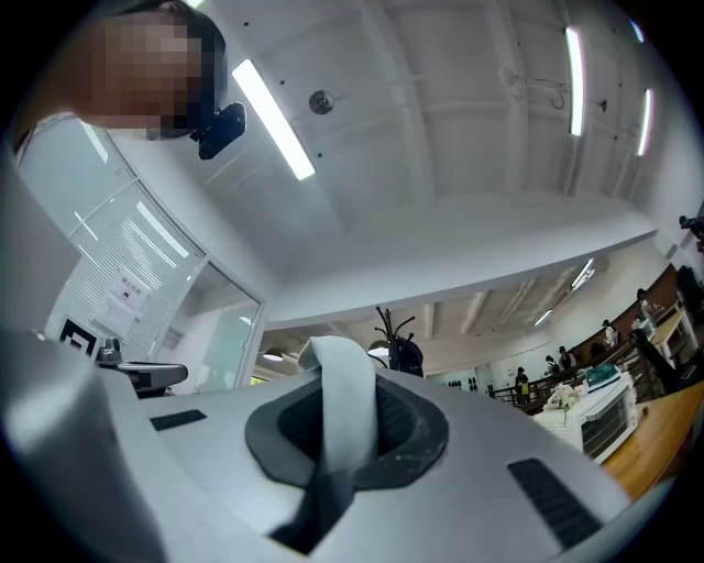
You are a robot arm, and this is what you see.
**need distance the spot at pixel 481,146 to the spot at pixel 349,294
Measure in m.**
Approx. 2.78 meters.

**Let me know the depth of the spot at pixel 252,143. Measure in m.**
Approx. 1.55 meters.

**At what distance from the camera does the spot at pixel 349,294 appear? Measure in m.**
Approx. 1.91 meters.

**Compare the depth of the spot at pixel 246,285 and the spot at pixel 397,367; which is closer to the camera?**
The spot at pixel 397,367.

**Let me know the depth of the spot at pixel 382,154. Measure in m.**
Approx. 1.89 meters.

**How far do you reckon the spot at pixel 252,143 is from the spot at pixel 382,154? Measure in m.**
Approx. 1.69 meters.

